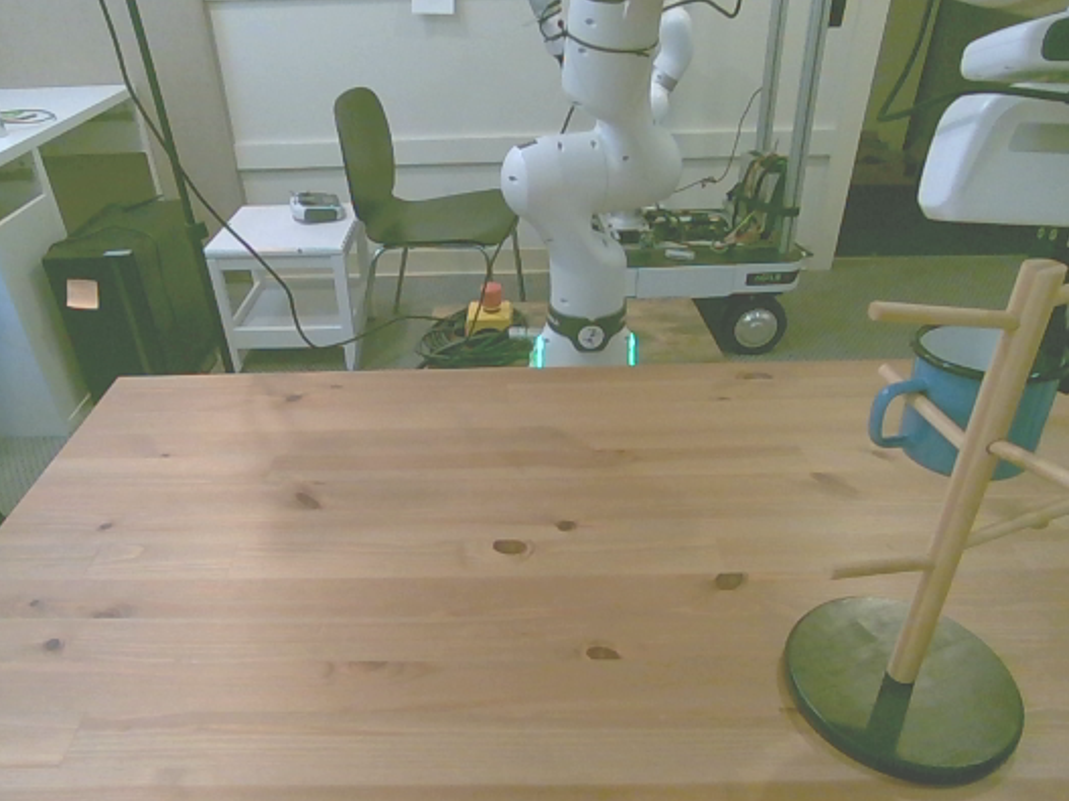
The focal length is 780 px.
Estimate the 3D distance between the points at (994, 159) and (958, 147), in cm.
2.2
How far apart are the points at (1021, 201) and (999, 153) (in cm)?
3.1
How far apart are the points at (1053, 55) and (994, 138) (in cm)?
4.5
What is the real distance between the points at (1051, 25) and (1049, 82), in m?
0.03
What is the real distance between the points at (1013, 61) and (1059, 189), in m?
0.08
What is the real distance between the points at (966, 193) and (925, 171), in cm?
3.6
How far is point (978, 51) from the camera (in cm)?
44.4
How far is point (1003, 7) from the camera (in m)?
0.50
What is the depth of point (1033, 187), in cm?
44.0
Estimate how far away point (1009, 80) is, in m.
0.42
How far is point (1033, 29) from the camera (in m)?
0.41
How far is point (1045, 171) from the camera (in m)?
0.44
